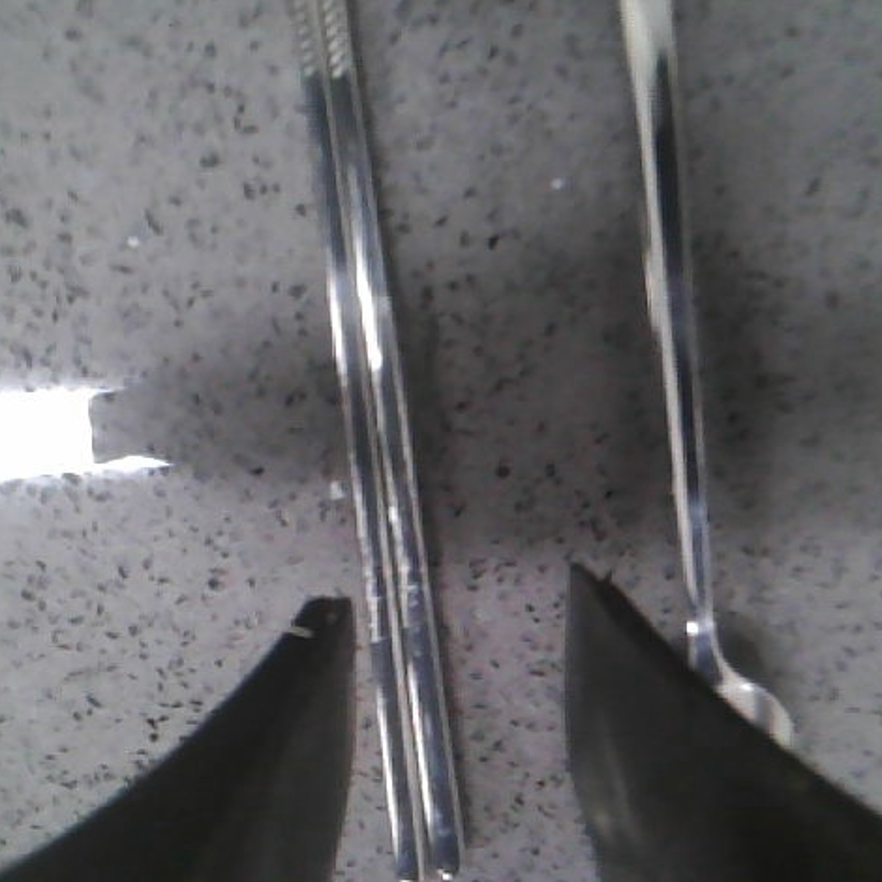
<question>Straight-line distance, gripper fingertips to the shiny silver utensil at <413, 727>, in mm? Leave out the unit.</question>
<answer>67</answer>
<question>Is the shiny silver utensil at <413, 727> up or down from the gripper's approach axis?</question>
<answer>down</answer>
